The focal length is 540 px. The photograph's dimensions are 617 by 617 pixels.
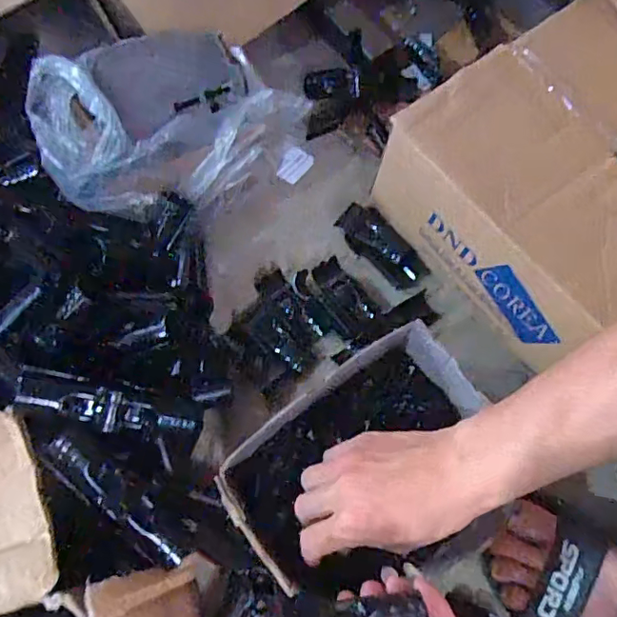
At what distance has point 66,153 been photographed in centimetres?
47.8

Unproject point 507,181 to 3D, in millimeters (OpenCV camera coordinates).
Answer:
(162, -104, 444)

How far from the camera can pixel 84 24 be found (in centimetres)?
56.6

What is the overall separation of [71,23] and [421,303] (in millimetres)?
459

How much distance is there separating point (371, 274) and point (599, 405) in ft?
0.942

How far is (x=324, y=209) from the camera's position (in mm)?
592

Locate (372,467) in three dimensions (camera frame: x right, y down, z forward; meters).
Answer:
(0.044, 0.108, 0.370)

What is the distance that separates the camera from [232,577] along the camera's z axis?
444 mm

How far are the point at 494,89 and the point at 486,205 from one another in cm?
11.9

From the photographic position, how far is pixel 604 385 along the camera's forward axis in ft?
1.019

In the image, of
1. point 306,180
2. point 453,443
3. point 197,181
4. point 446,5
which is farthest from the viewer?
point 446,5

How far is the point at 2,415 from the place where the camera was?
1.312 ft

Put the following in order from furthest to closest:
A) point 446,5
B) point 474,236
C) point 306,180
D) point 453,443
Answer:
point 446,5 > point 306,180 > point 474,236 > point 453,443

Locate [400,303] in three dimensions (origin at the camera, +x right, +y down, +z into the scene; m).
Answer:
(0.092, -0.005, 0.543)

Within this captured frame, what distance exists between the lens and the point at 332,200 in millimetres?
597

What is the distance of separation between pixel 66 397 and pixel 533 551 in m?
0.389

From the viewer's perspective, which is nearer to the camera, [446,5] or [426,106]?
[426,106]

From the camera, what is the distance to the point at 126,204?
50.3 cm

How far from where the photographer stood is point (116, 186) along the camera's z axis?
0.496 m

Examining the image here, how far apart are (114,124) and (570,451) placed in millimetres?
449

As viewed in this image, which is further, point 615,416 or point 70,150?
point 70,150

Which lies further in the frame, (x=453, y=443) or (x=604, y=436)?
(x=453, y=443)

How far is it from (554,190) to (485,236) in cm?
6.8
